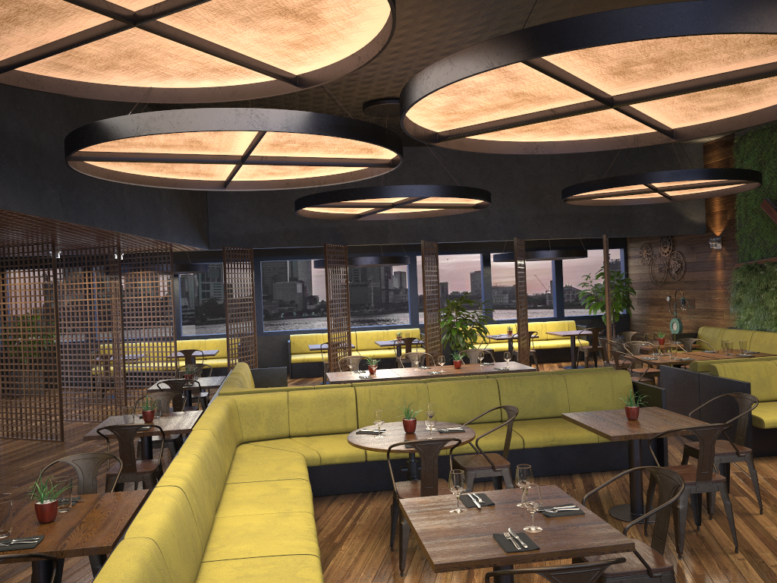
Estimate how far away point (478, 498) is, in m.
3.586
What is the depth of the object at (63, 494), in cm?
372.8
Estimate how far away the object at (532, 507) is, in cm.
316.8
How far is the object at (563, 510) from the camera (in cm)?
339.6
